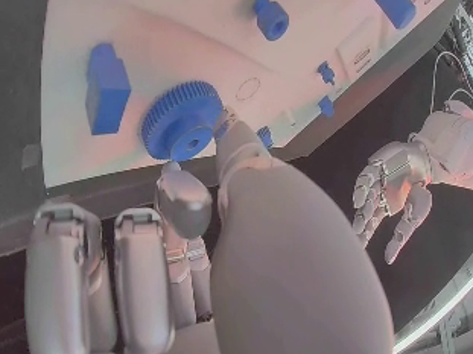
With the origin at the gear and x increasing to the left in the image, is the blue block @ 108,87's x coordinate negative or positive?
positive
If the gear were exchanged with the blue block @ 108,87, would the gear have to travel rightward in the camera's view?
no
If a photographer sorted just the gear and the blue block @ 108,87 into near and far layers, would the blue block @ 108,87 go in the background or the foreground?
the foreground
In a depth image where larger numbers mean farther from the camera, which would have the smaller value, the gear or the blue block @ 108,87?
the blue block
